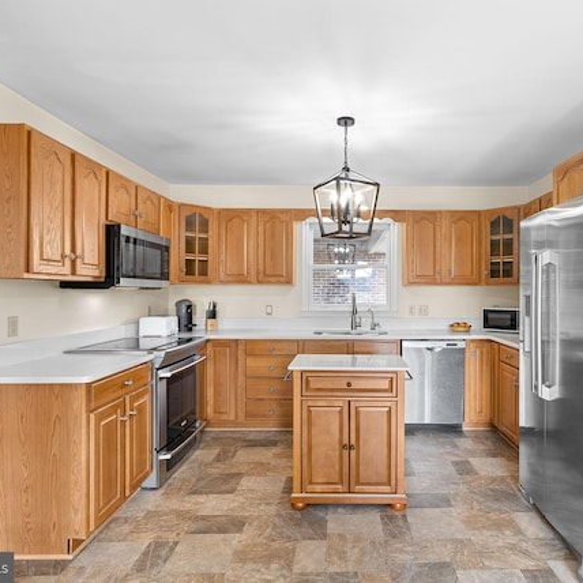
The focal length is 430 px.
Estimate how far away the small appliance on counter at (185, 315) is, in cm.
447.3
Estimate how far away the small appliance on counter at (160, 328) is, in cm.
389.3
